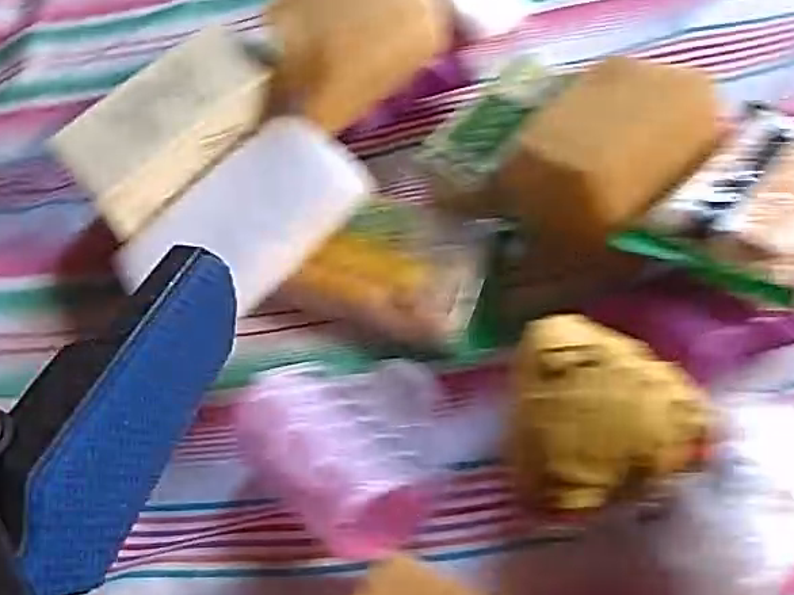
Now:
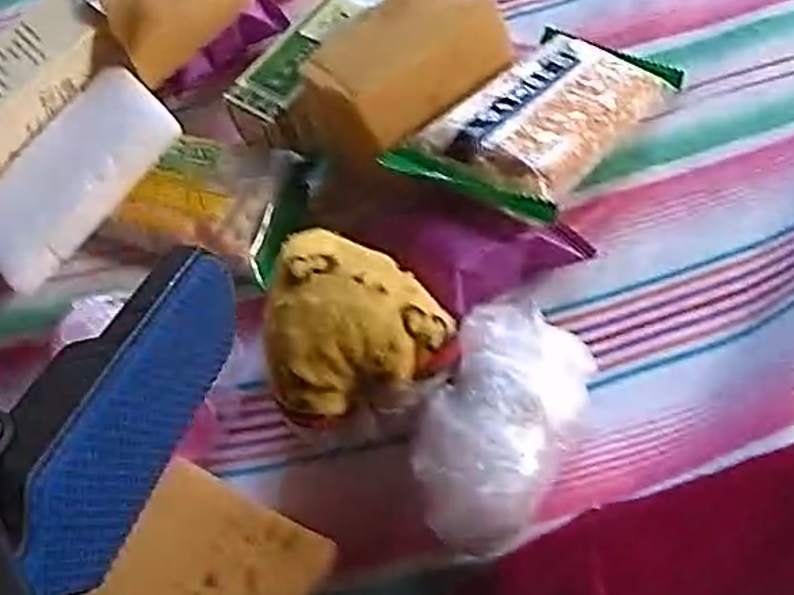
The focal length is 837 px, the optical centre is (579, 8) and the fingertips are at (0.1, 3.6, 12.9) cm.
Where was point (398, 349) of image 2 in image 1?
[662, 443]
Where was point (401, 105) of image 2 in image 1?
[631, 182]
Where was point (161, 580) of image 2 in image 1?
out of view
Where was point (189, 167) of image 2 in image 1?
[380, 231]
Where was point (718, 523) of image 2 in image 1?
out of view
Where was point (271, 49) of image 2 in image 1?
[463, 107]
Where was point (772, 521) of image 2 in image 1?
out of view
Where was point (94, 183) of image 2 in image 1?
[271, 241]
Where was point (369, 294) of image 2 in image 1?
[637, 389]
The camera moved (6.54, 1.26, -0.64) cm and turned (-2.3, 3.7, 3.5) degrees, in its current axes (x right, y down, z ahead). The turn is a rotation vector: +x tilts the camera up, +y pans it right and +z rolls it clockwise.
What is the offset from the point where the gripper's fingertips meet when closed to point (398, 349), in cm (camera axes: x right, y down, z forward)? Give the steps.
Same point in image 1: (662, 443)
Lens distortion: too large to triangulate
Estimated depth ≈ 20.7 cm
Right of the camera ≈ -4.9 cm
Down from the camera ≈ 9.1 cm
From the fingertips = (right, down, depth) − fingertips = (-4.9, 9.1, 20.7) − (0.1, 3.6, 12.9) = (-5.0, 5.5, 7.8) cm
Between the fingers? no
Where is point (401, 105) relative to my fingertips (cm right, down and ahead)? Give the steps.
Same point in image 1: (631, 182)
Lens distortion: small
With the camera's turn undone = (631, 182) rotated by (2.3, -3.7, -3.5) degrees = (586, 145)
Parallax in x = 586 − 401 = 185 px
Pixels from centre = 586 − 579 = 7 px
Depth = (focal length × move right − pixels from centre × move ahead) / parallax = (837 × 6.54 − 7 × (-0.64)) / 185 = (5473.98 − (-4.48)) / 185 = 5478.46 / 185 = 29.6 cm
Right of the camera = (x − centre x) × depth / focal length = (401 − 579) × 29.6 / 837 = -6.3 cm
Down from the camera = (y − centre y) × depth / focal length = (105 − 8) × 29.6 / 837 = 3.4 cm
From the fingertips = (right, down, depth) − fingertips = (-6.3, 3.4, 29.6) − (0.1, 3.6, 12.9) = (-6.4, -0.2, 16.7) cm
Between the fingers? no
